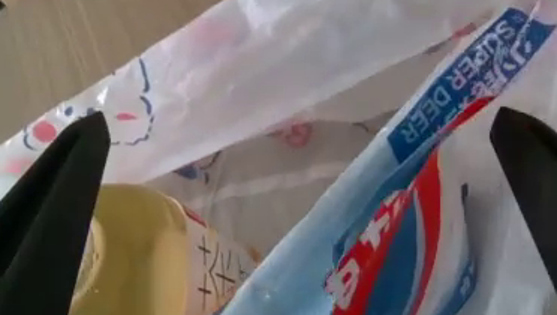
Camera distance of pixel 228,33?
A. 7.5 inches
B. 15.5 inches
A.
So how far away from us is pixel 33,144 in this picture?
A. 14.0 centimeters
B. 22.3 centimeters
B.
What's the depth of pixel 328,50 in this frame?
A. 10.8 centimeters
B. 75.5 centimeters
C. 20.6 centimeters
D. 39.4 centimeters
C.
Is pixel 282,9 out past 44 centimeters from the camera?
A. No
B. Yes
A.
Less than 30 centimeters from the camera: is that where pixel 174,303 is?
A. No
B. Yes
B.
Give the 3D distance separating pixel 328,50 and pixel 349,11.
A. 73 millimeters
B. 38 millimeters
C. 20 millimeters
C.
